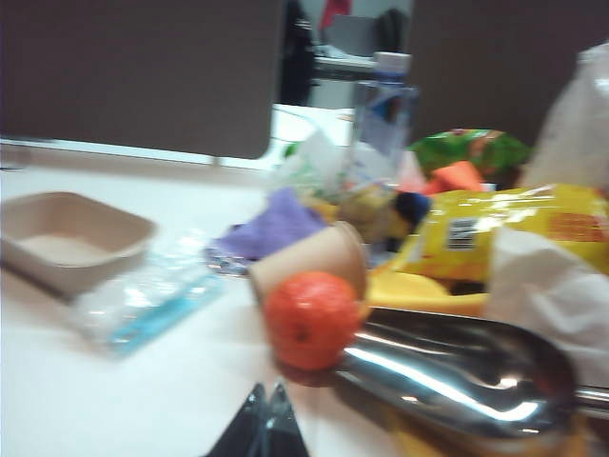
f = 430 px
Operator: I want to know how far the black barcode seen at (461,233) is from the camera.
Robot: Approximately 414 mm.
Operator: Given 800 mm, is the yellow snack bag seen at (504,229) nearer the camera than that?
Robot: Yes.
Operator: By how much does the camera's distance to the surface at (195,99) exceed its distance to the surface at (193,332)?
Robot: Approximately 358 mm.
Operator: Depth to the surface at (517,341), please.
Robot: Approximately 339 mm.
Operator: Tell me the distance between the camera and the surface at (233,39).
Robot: Approximately 697 mm.
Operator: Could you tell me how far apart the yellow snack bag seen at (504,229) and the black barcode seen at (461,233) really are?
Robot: Approximately 40 mm.
